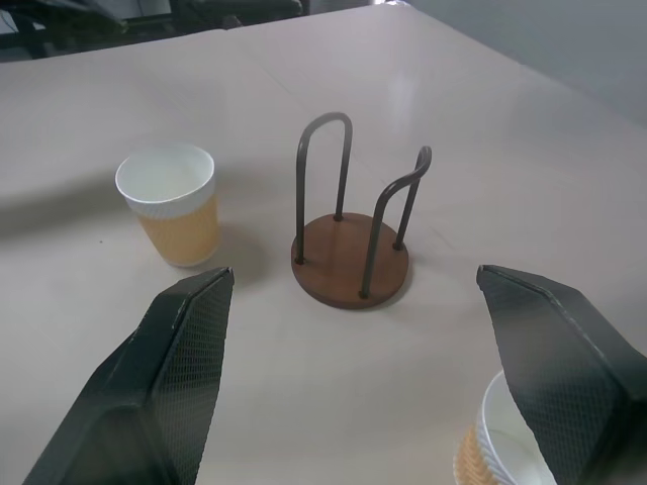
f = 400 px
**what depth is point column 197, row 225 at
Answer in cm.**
about 32.3 centimeters

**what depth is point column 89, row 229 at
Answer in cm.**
about 37.9 centimeters

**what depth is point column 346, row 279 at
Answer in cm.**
about 33.8 centimeters

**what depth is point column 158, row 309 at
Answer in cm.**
about 7.4 centimeters

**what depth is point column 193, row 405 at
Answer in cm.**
about 7.3 centimeters

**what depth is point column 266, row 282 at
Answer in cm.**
about 34.0 centimeters

